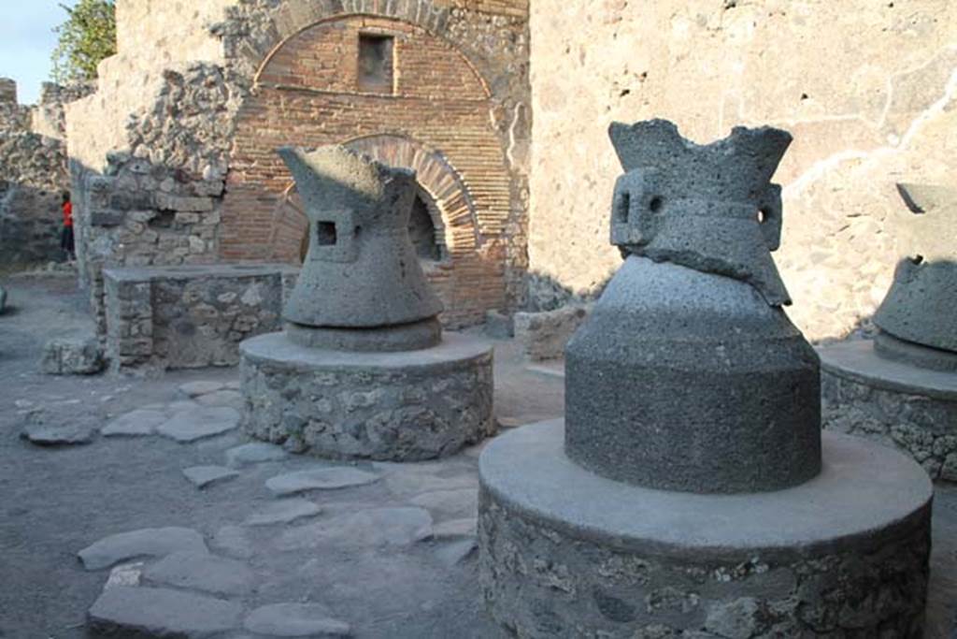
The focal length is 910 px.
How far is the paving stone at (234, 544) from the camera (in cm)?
382.1
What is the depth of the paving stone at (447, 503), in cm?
427.3
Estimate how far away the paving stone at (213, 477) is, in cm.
470.7
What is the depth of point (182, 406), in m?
6.164
